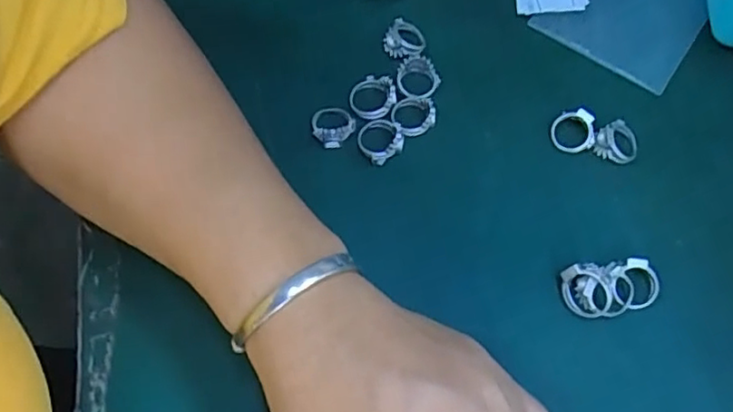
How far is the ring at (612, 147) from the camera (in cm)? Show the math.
Opposite edges: (620, 119), (620, 164)
Real size ~ 2.3 cm
Apparent size = 164 - 119 = 45 px
Focal length ~ 610 px
Depth = focal length * real size / apparent size = 610 * 2.3 / 45 = 31.2 cm
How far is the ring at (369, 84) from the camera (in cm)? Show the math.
Opposite edges: (348, 99), (397, 99)
Real size ~ 2.5 cm
Apparent size = 397 - 348 = 49 px
Depth = focal length * real size / apparent size = 610 * 2.5 / 49 = 31.1 cm
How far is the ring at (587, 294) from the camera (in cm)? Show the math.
Opposite edges: (580, 264), (580, 316)
Real size ~ 2.3 cm
Apparent size = 316 - 264 = 52 px
Depth = focal length * real size / apparent size = 610 * 2.3 / 52 = 27.0 cm
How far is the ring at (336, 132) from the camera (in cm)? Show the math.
Opposite edges: (311, 127), (356, 127)
Real size ~ 2.3 cm
Apparent size = 356 - 311 = 45 px
Depth = focal length * real size / apparent size = 610 * 2.3 / 45 = 31.2 cm
